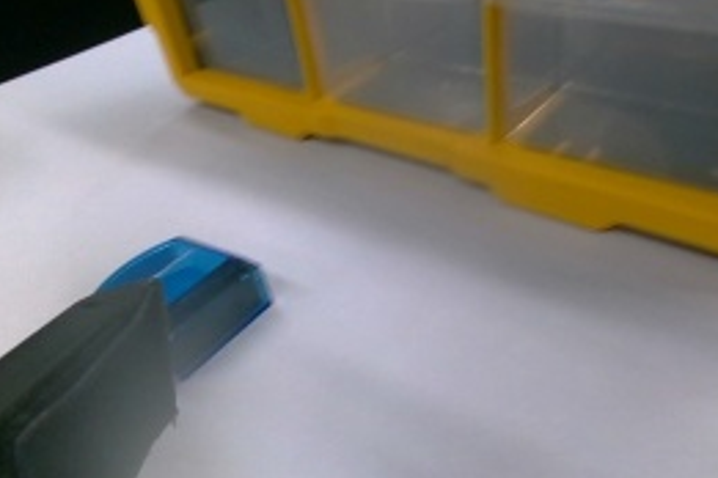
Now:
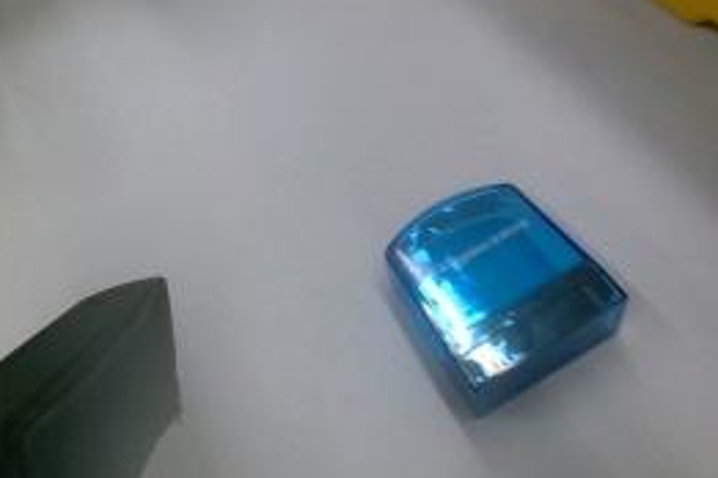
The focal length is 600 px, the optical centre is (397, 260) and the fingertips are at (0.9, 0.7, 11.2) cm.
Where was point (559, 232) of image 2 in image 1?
[213, 251]
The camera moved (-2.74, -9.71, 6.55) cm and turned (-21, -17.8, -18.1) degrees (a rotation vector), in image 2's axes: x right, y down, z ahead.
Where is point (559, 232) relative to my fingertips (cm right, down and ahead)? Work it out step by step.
In image 1: (213, 251)
Lens distortion: small
With the camera's turn undone = (213, 251) rotated by (21, 17.8, 18.1) degrees = (445, -4)
Shift in y = -4 − 232 = -236 px
Pixels from centre = -4 − 260 = -264 px
Depth = (focal length × move down − pixels from centre × move ahead) / shift = (600 × (-9.71) − (-264) × 6.55) / (-236) = (-5826 − (-1729.2)) / (-236) = -4096.8 / (-236) = 17.4 cm
Right of the camera = (x − centre x) × depth / focal length = (559 − 397) × 17.4 / 600 = 4.7 cm
Down from the camera = (y − centre y) × depth / focal length = (232 − 260) × 17.4 / 600 = -0.8 cm
From the fingertips = (right, down, depth) − fingertips = (4.7, -0.8, 17.4) − (0.9, 0.7, 11.2) = (3.8, -1.5, 6.2) cm
Is that point where the fingertips would close? no
